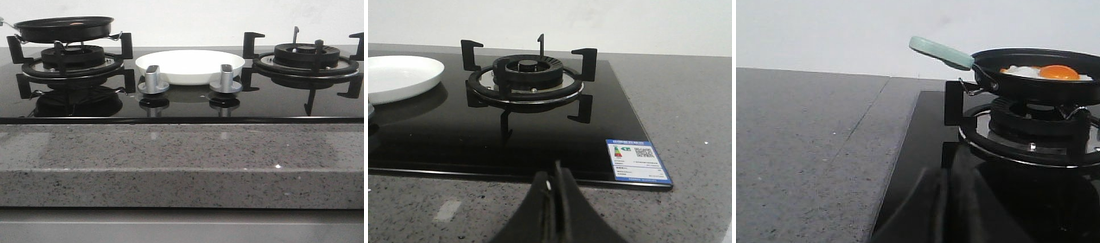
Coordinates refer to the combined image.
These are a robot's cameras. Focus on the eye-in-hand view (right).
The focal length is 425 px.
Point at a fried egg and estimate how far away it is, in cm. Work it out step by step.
Location: (1045, 72)
Opposite edges: (999, 70), (1078, 73)
Size in the image = sqrt((1078 - 999)^2 + (73 - 70)^2) = 79 px
Physical size: about 8.4 cm
Depth = focal length * physical size / size in the image = 425 * 8.4 / 79 = 45.2 cm
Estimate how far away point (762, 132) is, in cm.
46.4
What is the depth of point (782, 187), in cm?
35.1
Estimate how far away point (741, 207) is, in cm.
31.9
